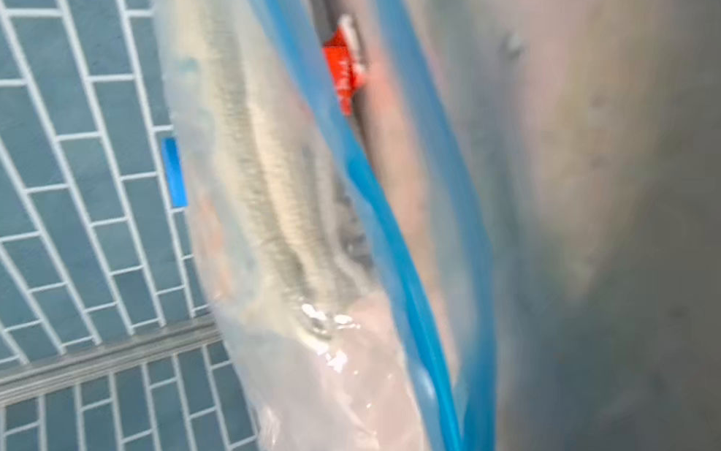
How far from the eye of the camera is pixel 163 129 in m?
0.604

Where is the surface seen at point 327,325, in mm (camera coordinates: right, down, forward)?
(-8, 27, 150)

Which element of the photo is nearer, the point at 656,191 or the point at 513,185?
the point at 656,191

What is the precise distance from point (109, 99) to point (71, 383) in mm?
452

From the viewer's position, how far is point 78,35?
51.1 centimetres

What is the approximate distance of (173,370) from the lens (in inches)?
33.56

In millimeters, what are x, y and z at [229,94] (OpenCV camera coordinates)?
(-31, -32, 141)

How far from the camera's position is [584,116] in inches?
2.40

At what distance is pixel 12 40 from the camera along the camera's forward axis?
500 millimetres

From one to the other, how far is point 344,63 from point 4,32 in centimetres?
47.5

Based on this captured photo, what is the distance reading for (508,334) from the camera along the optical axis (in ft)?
0.289

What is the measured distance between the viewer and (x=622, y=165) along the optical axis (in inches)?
2.23

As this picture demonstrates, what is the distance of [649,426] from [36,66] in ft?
1.898

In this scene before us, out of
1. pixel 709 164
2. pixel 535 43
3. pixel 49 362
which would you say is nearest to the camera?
pixel 709 164

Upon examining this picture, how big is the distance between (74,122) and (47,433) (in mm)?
440

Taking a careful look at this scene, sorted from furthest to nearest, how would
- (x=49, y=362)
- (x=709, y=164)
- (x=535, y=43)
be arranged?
(x=49, y=362) → (x=535, y=43) → (x=709, y=164)

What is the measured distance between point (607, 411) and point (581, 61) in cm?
4.7

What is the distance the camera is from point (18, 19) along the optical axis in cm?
48.9

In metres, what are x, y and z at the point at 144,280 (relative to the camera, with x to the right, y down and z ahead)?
(-0.284, 0.072, 0.777)

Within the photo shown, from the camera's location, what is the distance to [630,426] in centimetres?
6.3

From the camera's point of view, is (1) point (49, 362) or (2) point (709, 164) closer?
(2) point (709, 164)

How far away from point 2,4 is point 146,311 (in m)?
0.454

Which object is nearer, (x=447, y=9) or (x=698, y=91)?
(x=698, y=91)
